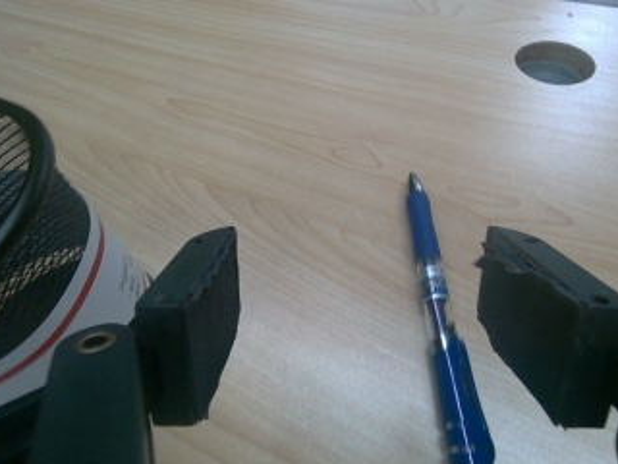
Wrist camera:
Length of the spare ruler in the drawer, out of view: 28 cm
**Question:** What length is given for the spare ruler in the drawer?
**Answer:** 28 cm

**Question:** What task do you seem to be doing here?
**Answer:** I seem to be reaching to pick up the item lying between my gripper fingers.

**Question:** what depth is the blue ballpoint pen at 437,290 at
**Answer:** 17.8 cm, roughly.

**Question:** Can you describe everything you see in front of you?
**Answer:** I see a light wood-grain tabletop with a blue pen lying on it between the two dark fingers of my gripper. On the left is part of a black mesh container with a white band and a red stripe around it. Near the top right there is a round hole in the tabletop.

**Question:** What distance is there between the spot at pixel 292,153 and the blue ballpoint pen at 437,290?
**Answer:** Approximately 11.8 cm.

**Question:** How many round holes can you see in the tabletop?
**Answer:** One hole.

